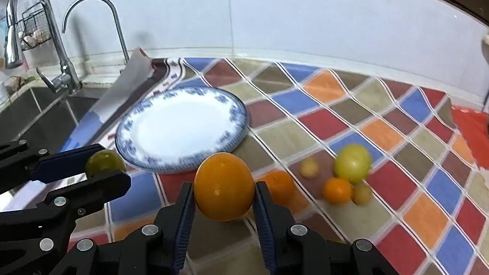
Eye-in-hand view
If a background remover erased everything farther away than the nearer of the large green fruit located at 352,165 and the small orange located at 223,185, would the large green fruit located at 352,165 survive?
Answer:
no
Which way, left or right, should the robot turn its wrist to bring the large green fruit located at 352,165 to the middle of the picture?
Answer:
right
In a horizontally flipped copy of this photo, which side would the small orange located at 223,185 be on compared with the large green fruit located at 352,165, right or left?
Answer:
right
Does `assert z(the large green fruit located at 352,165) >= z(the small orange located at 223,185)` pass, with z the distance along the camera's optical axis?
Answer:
yes
